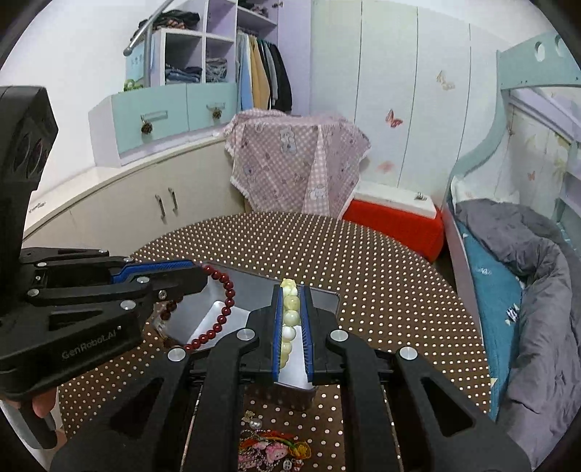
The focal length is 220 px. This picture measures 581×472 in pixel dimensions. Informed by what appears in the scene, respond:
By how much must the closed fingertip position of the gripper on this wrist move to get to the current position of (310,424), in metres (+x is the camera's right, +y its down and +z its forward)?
(0.016, 0.124, 0.012)

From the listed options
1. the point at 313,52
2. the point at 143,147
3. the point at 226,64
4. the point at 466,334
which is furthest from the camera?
the point at 313,52

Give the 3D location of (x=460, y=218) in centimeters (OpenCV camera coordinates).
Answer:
(98.3, -10.8, 101.7)

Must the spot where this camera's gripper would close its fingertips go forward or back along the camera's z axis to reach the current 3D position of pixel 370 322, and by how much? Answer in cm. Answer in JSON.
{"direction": "forward", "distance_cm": 10.6}

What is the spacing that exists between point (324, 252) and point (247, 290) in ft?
0.517

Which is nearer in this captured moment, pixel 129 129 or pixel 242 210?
pixel 129 129

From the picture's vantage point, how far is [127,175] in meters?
0.600

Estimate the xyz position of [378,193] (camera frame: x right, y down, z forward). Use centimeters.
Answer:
(58.0, -28.3, 136.1)

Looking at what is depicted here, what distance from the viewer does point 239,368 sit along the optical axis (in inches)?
2.48

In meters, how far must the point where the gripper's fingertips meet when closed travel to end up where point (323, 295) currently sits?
0.071

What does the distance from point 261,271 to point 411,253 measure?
0.796 feet

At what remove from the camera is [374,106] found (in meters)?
1.265

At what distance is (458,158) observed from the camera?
115.5 centimetres

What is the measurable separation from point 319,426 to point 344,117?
164.0 centimetres

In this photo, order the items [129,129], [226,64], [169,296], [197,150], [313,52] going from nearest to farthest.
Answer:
[169,296] → [129,129] → [197,150] → [226,64] → [313,52]

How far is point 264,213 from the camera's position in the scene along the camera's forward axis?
442 millimetres

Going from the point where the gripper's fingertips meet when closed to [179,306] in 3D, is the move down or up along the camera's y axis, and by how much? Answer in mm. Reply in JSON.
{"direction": "down", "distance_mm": 30}

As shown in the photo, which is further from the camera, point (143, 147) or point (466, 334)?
point (143, 147)

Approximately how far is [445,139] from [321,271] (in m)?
1.492

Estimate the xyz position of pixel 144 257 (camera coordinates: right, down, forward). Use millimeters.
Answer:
(-245, 35, 320)

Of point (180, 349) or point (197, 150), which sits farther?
point (197, 150)

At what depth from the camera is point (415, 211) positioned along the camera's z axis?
122.1 centimetres

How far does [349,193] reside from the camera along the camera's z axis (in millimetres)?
1335

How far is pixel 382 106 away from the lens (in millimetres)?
1242

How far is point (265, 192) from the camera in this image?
111.5 centimetres

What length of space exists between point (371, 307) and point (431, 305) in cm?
9.0

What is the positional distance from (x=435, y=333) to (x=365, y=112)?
151.5 centimetres
